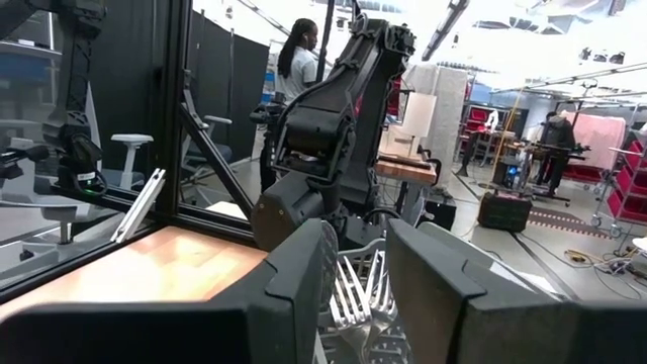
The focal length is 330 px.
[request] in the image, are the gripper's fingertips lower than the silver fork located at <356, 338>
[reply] No
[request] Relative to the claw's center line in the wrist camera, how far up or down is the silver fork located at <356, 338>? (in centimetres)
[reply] Down by 13.2 centimeters
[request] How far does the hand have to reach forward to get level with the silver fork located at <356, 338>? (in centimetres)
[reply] 8.2 centimeters
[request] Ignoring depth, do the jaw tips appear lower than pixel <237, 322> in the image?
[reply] No
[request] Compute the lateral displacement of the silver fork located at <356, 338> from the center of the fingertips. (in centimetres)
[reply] Right by 1.3 centimeters
